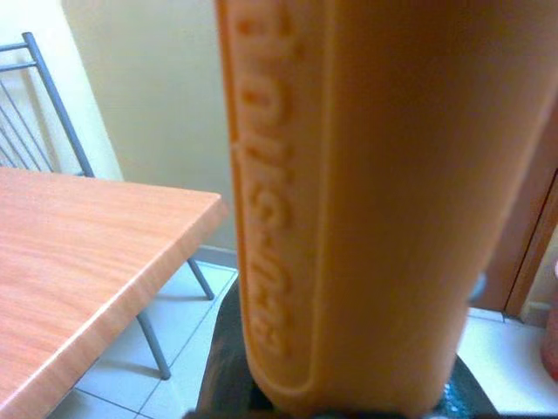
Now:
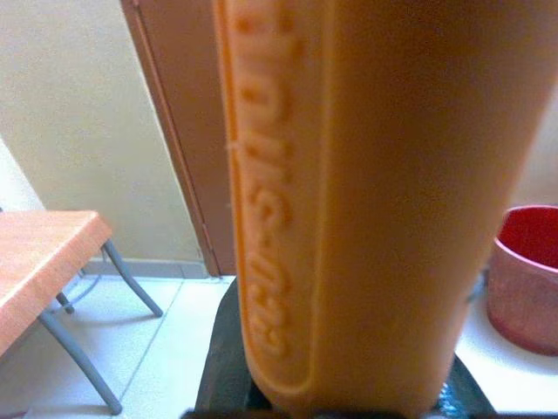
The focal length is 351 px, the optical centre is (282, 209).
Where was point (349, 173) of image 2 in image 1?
on the gripper
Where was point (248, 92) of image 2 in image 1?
on the gripper
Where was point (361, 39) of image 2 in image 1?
on the gripper
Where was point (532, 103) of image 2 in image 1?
on the gripper
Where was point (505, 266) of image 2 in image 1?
out of view
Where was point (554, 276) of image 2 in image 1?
out of view
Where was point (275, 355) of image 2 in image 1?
on the gripper
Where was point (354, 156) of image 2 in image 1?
on the gripper
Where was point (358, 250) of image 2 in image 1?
on the gripper
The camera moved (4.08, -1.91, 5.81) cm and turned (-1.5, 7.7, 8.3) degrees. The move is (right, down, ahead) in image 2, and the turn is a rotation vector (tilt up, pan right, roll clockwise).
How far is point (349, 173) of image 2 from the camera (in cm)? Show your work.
Match in image 1: it moves with the camera, so can't triangulate
Depth by eye ≈ 4.7 cm
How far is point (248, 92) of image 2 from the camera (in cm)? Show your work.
Match in image 1: it moves with the camera, so can't triangulate
Depth by eye ≈ 5.0 cm
